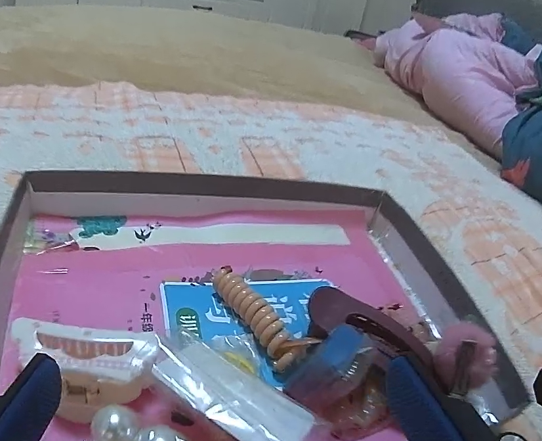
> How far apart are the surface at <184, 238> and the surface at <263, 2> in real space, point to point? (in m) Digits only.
2.615
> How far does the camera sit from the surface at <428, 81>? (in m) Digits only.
0.903
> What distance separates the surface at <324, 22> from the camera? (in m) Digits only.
2.666
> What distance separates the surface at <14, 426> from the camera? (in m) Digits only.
0.069
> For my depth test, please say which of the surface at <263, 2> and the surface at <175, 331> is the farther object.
surface at <263, 2>
